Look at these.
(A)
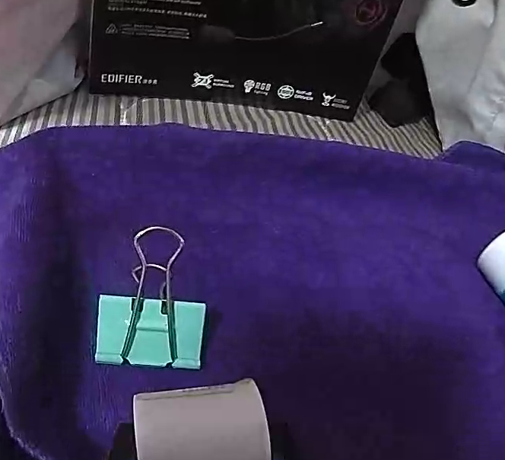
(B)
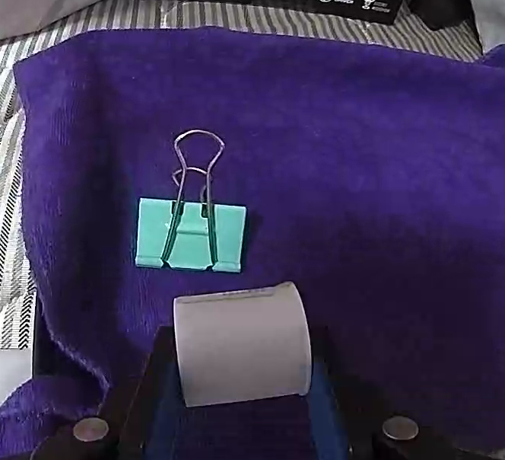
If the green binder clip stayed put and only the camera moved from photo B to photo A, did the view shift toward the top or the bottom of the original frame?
the top

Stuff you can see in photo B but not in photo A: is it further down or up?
down

